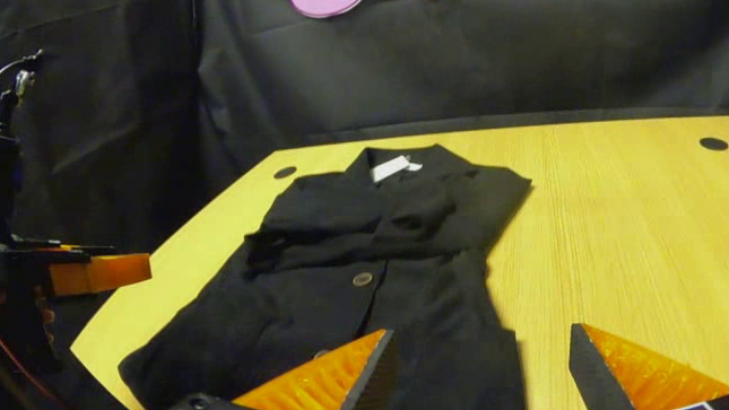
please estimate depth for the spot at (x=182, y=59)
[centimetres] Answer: 101.7 centimetres
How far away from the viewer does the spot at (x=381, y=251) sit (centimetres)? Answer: 37.9 centimetres
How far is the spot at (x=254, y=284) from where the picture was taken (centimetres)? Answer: 40.3 centimetres
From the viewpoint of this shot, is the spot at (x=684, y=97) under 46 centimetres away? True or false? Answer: false
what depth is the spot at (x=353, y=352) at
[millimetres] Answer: 132 millimetres
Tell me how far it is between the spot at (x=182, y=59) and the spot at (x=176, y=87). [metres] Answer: 0.104 metres
